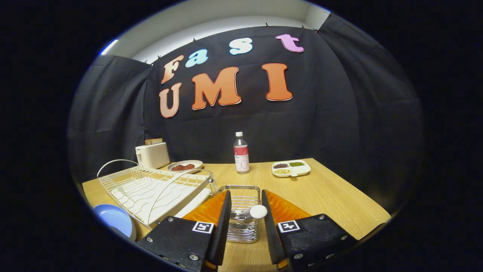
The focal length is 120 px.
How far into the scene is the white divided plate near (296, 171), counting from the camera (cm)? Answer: 40.4
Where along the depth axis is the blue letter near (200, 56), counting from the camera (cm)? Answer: 73.1
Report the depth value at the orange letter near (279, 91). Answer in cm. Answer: 63.7
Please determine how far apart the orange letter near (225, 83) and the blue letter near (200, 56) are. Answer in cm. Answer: 44.1
